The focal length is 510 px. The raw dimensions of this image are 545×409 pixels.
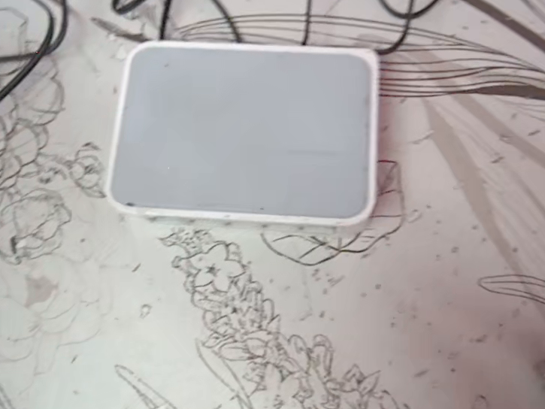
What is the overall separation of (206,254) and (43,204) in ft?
0.24

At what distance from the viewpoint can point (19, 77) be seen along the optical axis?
23.1 centimetres

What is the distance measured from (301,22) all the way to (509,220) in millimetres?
123

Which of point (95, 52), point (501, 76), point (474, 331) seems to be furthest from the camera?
point (95, 52)

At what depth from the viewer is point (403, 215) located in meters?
0.21

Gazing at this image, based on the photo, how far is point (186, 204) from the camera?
0.635 feet

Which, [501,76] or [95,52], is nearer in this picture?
[501,76]

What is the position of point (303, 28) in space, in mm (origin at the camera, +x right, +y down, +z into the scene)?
(15, -76, 233)

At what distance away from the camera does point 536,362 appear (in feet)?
0.62

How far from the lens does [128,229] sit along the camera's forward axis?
217 millimetres

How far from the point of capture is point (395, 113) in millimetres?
219

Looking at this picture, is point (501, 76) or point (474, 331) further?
point (501, 76)

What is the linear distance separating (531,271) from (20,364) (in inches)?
8.06

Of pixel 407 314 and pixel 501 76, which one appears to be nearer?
pixel 407 314

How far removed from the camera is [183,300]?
0.681ft

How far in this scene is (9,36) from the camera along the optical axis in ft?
0.81

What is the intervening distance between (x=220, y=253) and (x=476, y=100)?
12.6 cm

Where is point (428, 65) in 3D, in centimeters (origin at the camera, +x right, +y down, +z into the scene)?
(7.0, -5.8, 22.3)

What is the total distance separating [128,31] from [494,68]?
0.17m

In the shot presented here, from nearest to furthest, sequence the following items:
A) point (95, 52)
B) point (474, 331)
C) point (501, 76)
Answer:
point (474, 331)
point (501, 76)
point (95, 52)

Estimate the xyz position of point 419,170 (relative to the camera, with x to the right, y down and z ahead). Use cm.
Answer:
(6.2, -1.4, 21.2)

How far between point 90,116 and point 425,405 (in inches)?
7.11

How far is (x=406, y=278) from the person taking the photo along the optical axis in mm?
201
